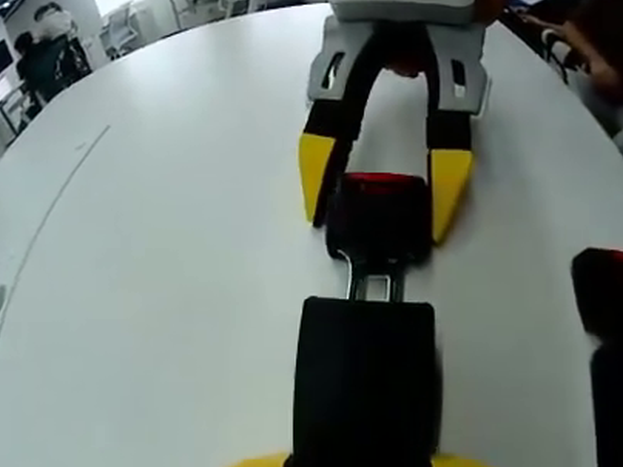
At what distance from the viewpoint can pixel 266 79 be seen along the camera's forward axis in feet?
0.98

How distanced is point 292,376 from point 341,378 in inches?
1.40

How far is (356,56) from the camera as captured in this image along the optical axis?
0.557ft

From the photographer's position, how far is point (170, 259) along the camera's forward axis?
0.18 meters

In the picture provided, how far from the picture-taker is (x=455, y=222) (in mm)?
170

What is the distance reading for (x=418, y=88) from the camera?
26.2 centimetres

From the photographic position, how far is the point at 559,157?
0.656 ft

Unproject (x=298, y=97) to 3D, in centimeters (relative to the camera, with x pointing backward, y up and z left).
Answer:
(-26.6, 11.8, 1.4)

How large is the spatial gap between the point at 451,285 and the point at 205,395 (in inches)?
5.05

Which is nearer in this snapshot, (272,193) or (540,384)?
(540,384)

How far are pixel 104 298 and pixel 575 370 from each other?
10.53 inches

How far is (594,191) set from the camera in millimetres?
178

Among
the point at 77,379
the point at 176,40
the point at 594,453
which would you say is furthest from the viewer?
the point at 176,40

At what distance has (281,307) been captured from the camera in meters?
0.15

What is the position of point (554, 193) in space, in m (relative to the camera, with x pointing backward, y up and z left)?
(-0.178, 0.036, -0.163)

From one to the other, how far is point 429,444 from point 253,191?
0.17 m

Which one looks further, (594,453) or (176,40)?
(176,40)

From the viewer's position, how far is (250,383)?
0.13 metres

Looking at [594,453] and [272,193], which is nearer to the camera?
[594,453]

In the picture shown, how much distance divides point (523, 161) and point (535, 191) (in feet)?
0.10

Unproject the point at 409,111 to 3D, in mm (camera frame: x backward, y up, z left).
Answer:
(-239, 99, -73)

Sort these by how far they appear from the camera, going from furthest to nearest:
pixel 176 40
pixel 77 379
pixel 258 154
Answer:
pixel 176 40 → pixel 258 154 → pixel 77 379

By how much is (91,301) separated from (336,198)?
0.533 ft
